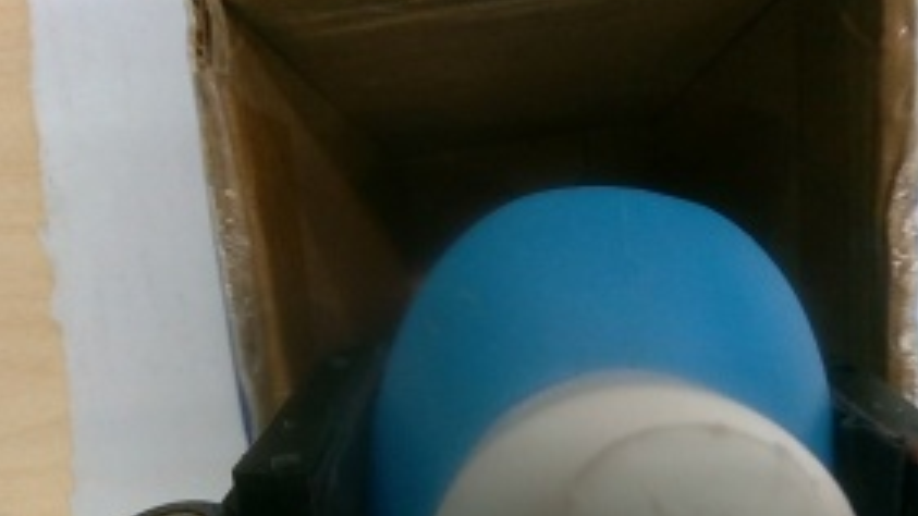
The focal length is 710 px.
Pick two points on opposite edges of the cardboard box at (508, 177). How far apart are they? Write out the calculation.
Actual span ≈ 9.9 cm
Edges: (214, 188), (916, 164)
Apparent span = sqrt((916 - 214)^2 + (188 - 164)^2) = 702 px
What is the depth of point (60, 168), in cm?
27.2
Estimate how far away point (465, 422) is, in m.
0.072
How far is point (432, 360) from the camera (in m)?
0.078
